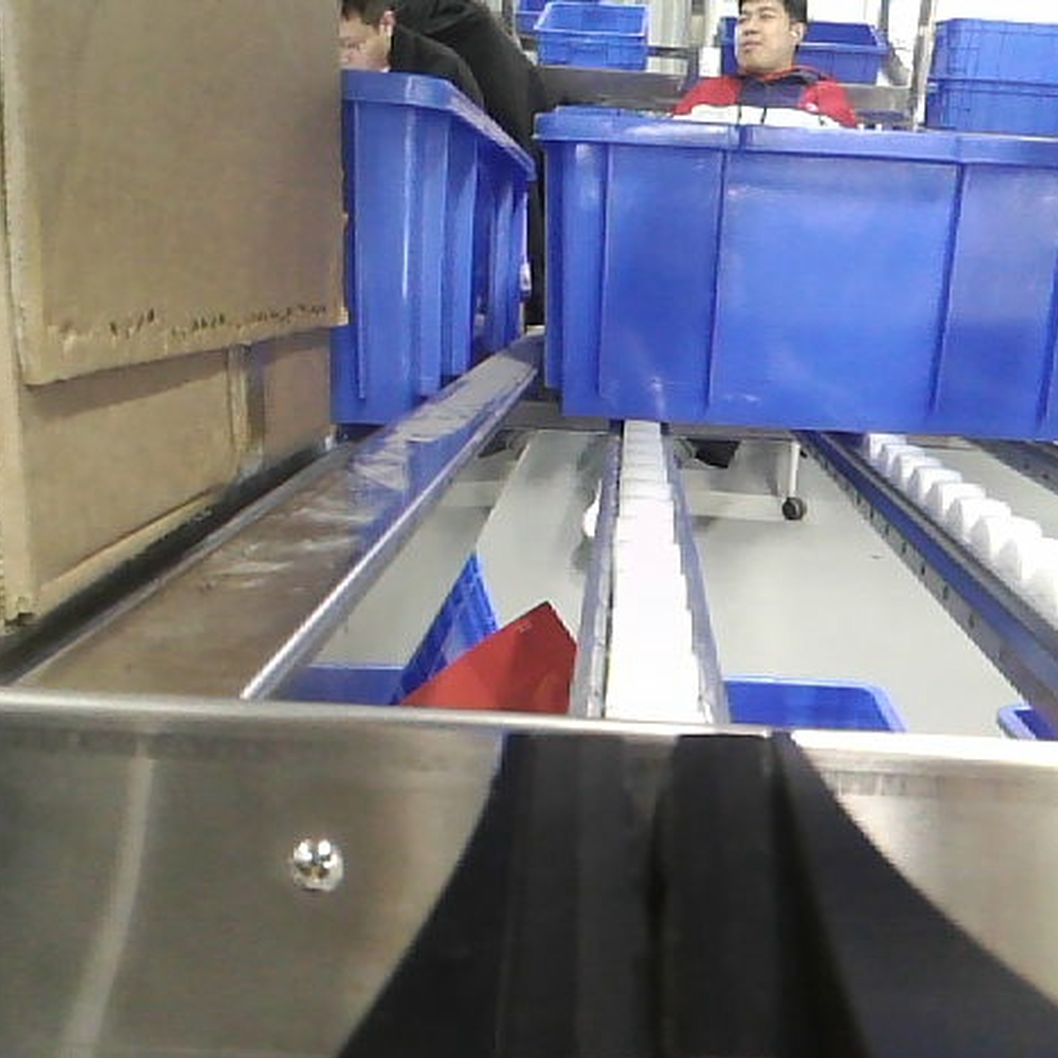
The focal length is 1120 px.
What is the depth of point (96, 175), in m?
0.30
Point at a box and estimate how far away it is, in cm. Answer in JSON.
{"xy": [102, 265], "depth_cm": 30.6}
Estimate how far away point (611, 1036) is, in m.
0.07
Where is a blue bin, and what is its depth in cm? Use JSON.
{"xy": [830, 281], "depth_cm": 66.2}
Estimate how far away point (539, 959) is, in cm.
7.8
